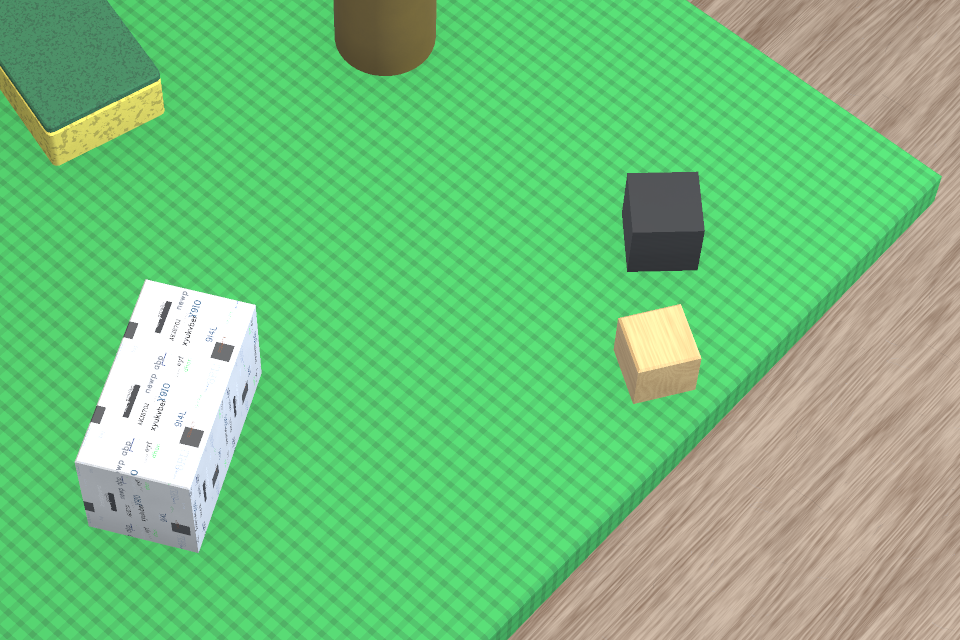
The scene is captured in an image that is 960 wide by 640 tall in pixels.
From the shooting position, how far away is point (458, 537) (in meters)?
1.368

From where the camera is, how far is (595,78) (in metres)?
1.532

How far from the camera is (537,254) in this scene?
1465mm

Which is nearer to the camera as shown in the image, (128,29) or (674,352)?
(674,352)

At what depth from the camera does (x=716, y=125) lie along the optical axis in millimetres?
1517

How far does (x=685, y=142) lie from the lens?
4.952 ft

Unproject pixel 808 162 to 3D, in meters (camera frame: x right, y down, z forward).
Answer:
(0.193, -0.093, 1.504)

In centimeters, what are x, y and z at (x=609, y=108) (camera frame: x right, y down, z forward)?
(7.7, -12.6, 152.1)

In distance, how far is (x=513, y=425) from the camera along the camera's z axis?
1.405m

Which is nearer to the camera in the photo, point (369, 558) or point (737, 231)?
point (369, 558)

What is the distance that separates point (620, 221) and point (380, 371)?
0.171m

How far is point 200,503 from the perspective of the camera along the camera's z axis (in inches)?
52.46

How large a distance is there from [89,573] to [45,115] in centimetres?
27.6

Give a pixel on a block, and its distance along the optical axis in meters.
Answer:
(657, 353), 1.390 meters

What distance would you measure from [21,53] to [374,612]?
15.65 inches

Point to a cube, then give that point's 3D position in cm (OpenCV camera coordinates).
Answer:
(662,221), at (10.2, -5.5, 143.0)

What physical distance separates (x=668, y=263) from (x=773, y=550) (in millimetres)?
814

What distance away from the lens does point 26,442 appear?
4.563 feet

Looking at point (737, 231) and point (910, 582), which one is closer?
point (737, 231)
